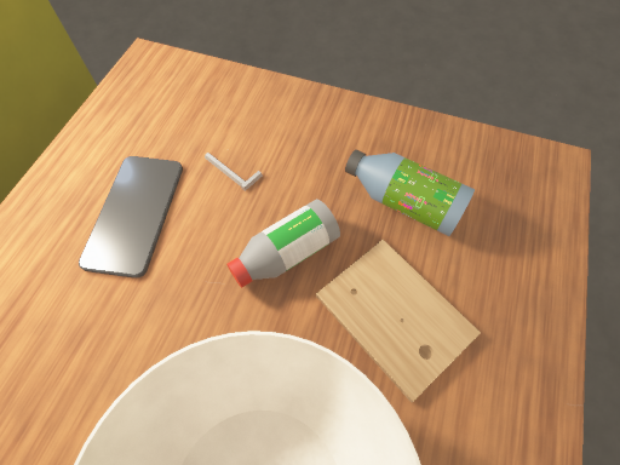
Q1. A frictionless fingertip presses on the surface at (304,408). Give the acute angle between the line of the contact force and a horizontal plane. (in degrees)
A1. 51

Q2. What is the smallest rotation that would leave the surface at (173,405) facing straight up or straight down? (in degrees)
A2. 51

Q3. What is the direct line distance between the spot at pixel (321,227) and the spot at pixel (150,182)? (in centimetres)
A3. 22.8

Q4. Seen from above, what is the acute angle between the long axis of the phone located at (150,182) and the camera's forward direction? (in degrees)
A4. 8

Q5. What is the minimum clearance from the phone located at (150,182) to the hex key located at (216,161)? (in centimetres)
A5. 3.0

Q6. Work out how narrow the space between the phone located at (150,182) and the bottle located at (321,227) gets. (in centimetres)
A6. 9.4

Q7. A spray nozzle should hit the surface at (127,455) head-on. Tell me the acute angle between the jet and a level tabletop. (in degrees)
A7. 35

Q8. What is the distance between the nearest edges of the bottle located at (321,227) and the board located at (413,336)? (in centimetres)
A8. 3.3

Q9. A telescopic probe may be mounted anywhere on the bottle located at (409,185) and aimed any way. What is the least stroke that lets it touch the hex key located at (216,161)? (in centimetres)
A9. 10.4

